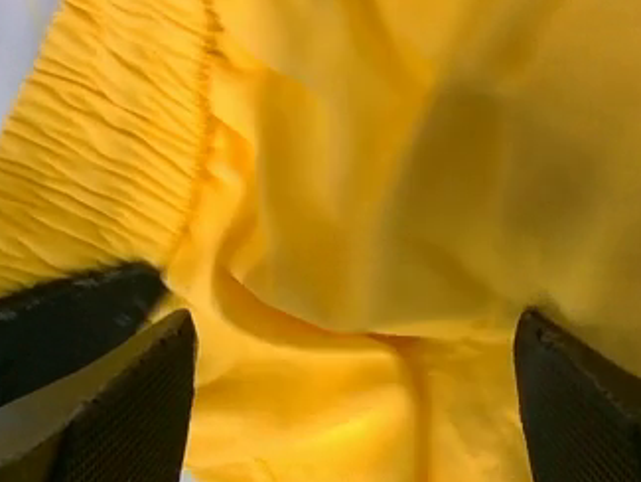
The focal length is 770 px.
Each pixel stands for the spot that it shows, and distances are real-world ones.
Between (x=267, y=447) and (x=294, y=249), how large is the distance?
0.157ft

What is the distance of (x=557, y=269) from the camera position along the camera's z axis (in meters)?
0.14

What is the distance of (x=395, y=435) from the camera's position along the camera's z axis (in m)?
0.17

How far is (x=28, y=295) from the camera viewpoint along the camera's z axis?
18.3 cm

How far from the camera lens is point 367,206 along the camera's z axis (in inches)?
6.10

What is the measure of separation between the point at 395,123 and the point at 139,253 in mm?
72

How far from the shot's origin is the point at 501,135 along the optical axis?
14.0 centimetres

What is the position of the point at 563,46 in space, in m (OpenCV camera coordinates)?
(0.041, -0.033, 0.129)

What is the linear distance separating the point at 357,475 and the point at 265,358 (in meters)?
0.03

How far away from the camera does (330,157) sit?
156mm

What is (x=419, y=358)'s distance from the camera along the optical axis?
16.5cm

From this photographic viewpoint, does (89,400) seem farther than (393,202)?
No

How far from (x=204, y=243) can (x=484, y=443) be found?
0.247 ft

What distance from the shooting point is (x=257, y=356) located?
175 millimetres

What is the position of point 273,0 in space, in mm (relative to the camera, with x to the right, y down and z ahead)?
(-9, -46, 150)

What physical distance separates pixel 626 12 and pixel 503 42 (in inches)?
0.83

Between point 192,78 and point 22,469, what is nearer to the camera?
point 22,469

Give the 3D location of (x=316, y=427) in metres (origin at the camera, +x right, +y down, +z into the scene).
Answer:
(-0.001, 0.042, 0.172)

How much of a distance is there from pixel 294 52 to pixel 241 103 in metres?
0.02

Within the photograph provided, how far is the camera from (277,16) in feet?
0.49

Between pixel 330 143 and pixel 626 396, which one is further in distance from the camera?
pixel 330 143
